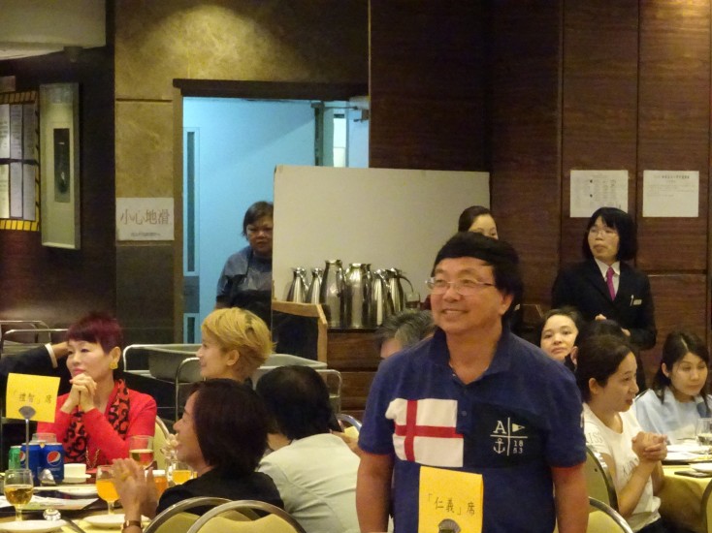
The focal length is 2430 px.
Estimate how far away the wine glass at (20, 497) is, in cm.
667.0
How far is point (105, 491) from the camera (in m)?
6.567
